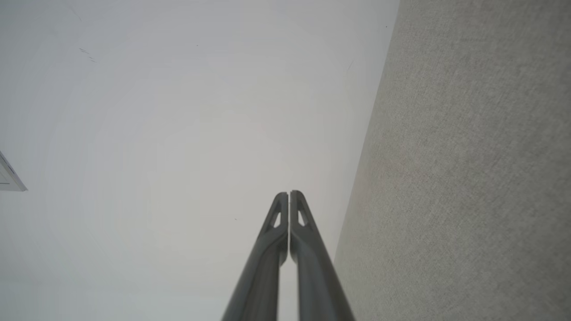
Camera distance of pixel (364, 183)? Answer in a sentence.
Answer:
Its depth is about 39.4 cm.
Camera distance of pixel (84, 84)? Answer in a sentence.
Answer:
Its depth is about 49.4 cm.
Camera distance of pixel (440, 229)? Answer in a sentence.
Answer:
Its depth is about 19.2 cm.
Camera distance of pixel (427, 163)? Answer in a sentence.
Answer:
Its depth is about 21.4 cm.
